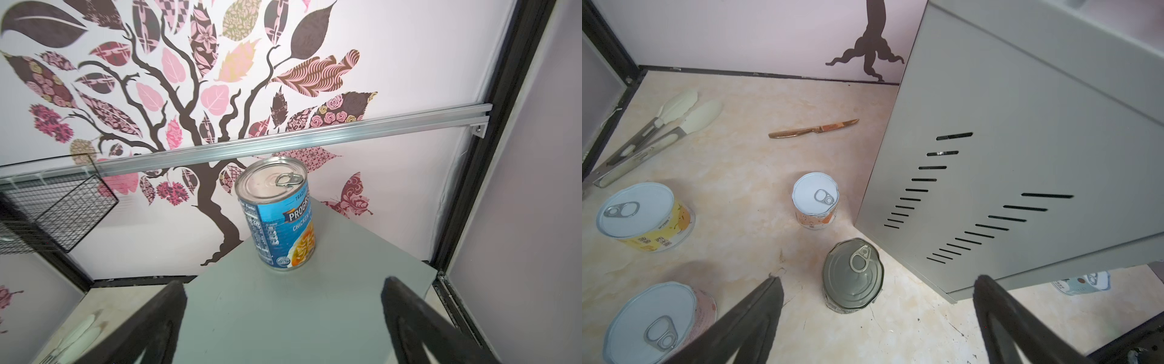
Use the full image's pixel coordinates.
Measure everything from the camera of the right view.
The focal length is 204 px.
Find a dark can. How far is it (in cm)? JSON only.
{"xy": [853, 276], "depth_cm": 23.6}
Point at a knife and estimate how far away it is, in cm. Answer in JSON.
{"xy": [813, 130], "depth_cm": 48.0}
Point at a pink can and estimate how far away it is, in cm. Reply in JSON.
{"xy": [661, 322], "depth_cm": 21.6}
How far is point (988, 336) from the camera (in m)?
0.084
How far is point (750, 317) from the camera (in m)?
0.074
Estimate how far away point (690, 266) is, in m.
0.295
